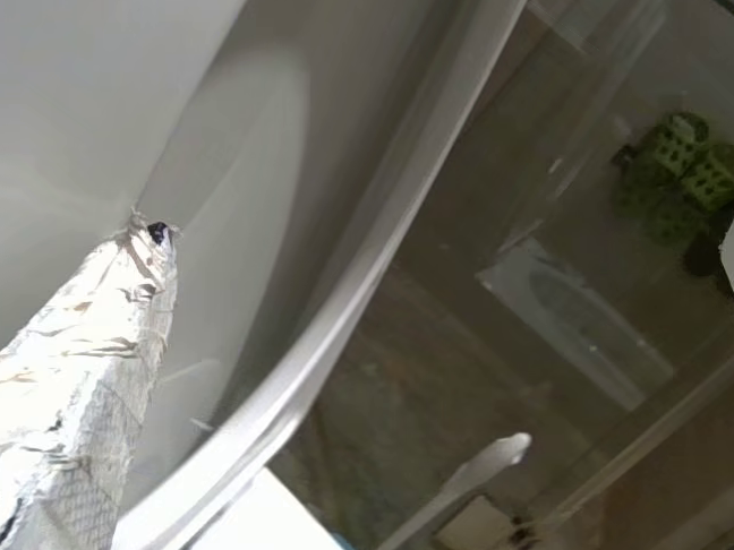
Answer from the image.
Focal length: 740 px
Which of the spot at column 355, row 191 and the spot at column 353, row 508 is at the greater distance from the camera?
spot at column 353, row 508
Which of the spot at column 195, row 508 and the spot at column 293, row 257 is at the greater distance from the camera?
spot at column 195, row 508
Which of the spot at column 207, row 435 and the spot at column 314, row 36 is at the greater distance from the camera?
spot at column 207, row 435
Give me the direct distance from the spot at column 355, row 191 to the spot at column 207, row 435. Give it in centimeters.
14.1
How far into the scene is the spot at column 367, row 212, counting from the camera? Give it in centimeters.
34.2
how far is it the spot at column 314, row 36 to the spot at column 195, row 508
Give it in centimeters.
27.4
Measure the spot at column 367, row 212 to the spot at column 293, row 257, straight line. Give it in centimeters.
4.0
